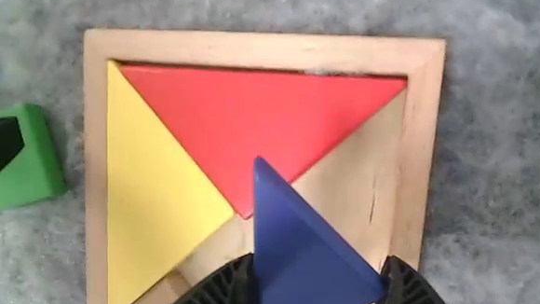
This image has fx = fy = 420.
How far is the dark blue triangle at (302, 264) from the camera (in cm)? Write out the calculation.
True span ≈ 3.2 cm
Edges: (253, 266), (367, 263)
Span in pixels = sqrt((367 - 253)^2 + (266 - 263)^2) = 114 px
Distance = focal length * true span / span in pixels = 420 * 3.2 / 114 = 11.8 cm
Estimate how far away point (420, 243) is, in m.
0.144
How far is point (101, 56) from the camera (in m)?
0.155
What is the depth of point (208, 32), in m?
0.145
